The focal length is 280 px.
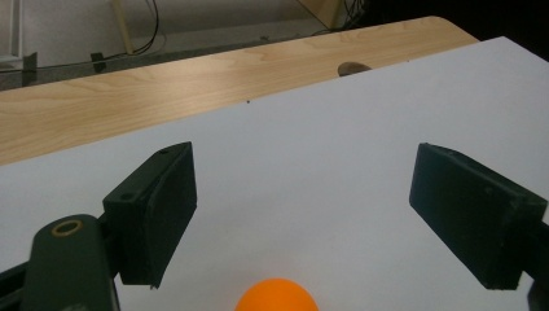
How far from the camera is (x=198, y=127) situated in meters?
0.21

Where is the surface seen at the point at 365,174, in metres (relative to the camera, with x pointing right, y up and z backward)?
(0.068, -0.014, -0.209)

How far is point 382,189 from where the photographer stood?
0.20 m

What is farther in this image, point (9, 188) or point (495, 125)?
point (495, 125)

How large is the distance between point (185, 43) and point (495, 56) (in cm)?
138.2

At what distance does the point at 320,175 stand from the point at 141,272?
5.93 inches

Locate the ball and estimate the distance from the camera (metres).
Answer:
(276,296), 0.117 metres

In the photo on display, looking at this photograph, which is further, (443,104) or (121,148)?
(443,104)

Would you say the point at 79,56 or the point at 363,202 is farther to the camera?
the point at 79,56

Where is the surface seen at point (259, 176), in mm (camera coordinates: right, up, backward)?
(-10, -15, -195)

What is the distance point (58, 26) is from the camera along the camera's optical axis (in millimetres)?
1400

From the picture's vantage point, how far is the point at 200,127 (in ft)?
0.70

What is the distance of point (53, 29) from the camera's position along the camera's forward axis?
54.35 inches

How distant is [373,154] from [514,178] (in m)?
0.12

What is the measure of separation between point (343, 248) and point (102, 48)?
155.8cm

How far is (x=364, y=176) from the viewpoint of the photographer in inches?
8.14

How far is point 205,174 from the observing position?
0.19m

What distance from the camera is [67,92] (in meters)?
0.25
